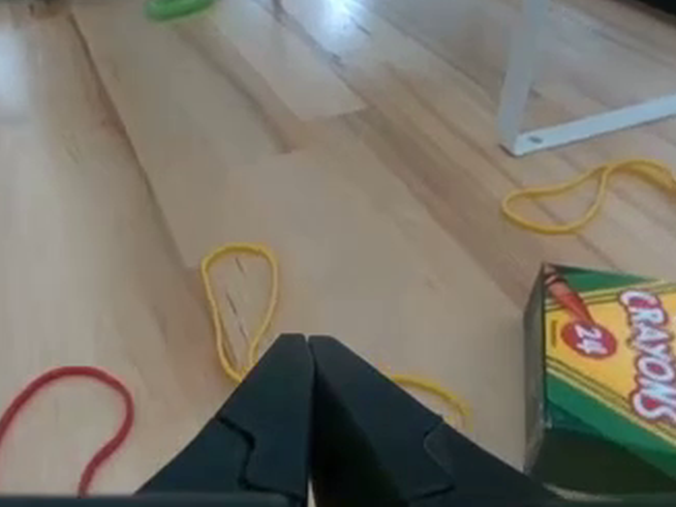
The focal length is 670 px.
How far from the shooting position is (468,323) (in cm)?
26.3

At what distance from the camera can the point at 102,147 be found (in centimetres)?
35.1

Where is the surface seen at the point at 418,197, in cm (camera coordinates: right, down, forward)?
(3.7, -2.6, 32.4)

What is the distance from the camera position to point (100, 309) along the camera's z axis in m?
0.26

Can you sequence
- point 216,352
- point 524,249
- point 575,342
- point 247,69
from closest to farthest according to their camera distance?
point 575,342 < point 216,352 < point 524,249 < point 247,69

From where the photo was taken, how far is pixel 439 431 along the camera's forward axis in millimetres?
73

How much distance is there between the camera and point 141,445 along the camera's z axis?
214 millimetres

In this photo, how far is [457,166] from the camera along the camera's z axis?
1.132 ft

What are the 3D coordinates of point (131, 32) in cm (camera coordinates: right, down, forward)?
(-15.1, -16.1, 47.1)

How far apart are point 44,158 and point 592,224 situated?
274 mm

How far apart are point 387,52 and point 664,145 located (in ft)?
0.58

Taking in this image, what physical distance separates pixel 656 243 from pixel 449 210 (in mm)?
87

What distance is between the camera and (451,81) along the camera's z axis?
1.360ft

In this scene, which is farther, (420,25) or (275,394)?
(420,25)

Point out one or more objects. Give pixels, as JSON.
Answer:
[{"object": "yellow band", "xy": [242, 309]}]

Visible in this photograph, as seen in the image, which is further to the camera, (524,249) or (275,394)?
(524,249)

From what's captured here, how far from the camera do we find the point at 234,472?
0.06 metres

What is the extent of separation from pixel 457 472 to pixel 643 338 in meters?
0.18
